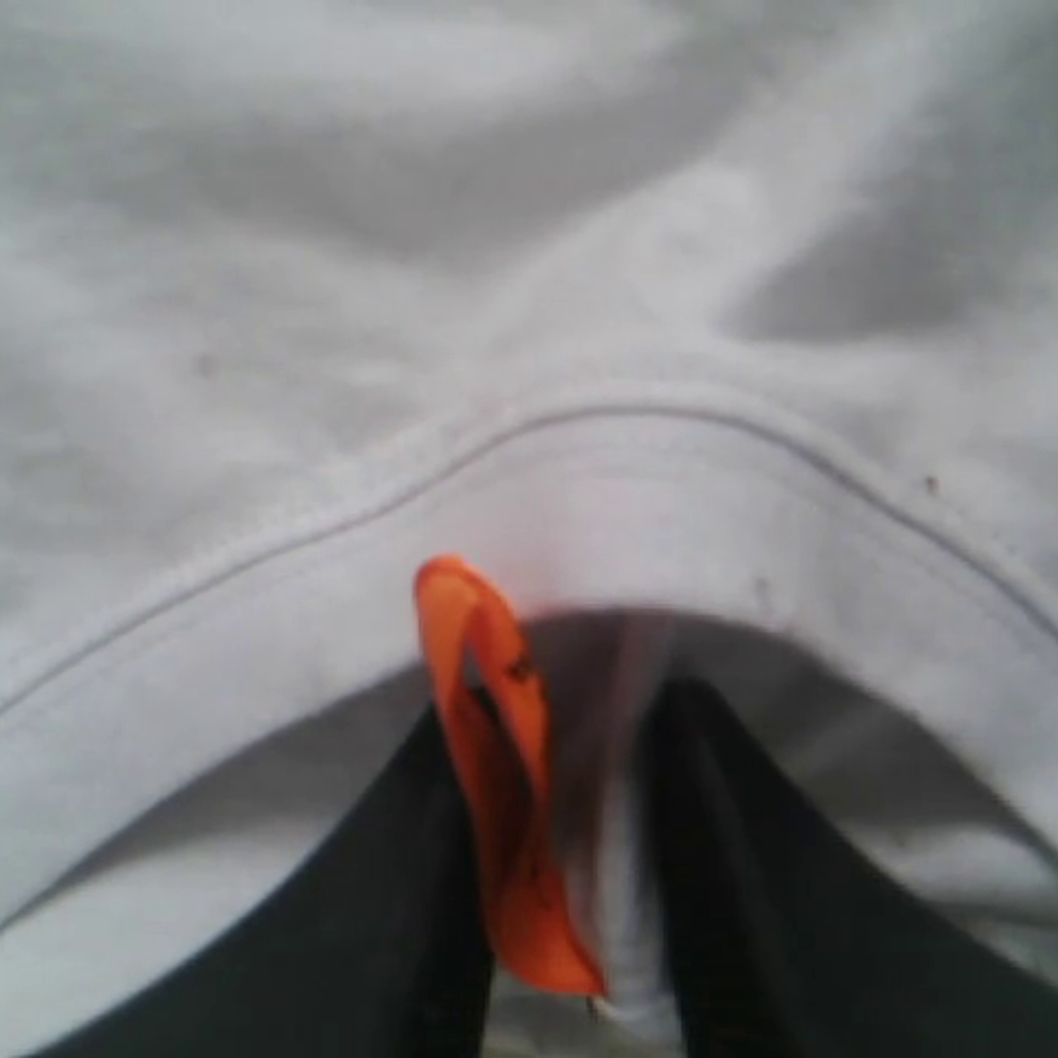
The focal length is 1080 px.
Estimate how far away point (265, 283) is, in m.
0.109
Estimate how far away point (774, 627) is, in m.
0.104
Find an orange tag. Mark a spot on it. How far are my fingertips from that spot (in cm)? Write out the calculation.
Where the fingertips would meet: at (579, 769), depth ≈ 12.0 cm
Orange tag: at (497, 772), depth ≈ 10.2 cm
Ahead = object depth − fingertip depth = 10.2 − 12.0 = -1.8 cm
Right of the fingertips ≈ -0.8 cm
Down from the fingertips ≈ -0.4 cm
Total distance = √(ahead² + right² + down²) = √((-1.8)² + (-0.8)² + (-0.4)²) = 2.0 cm
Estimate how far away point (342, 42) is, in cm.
10.2
